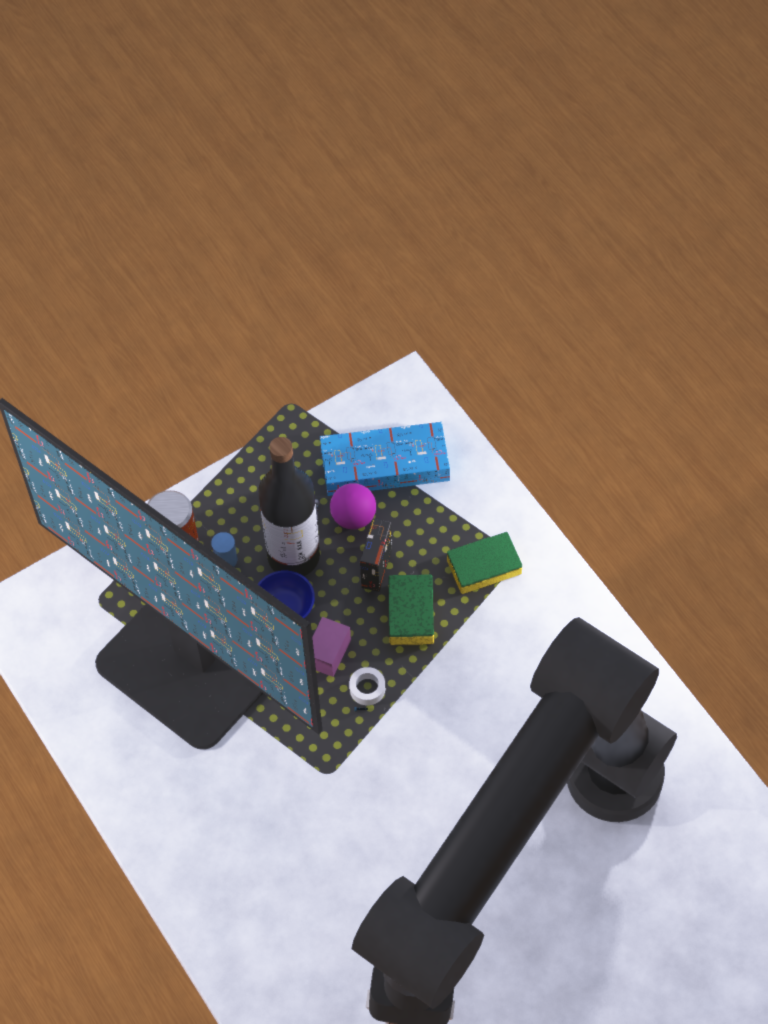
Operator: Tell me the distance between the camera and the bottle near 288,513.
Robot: ~2.8 m
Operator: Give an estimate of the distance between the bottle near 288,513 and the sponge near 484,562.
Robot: ~0.3 m
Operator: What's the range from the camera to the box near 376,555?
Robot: ~2.9 m
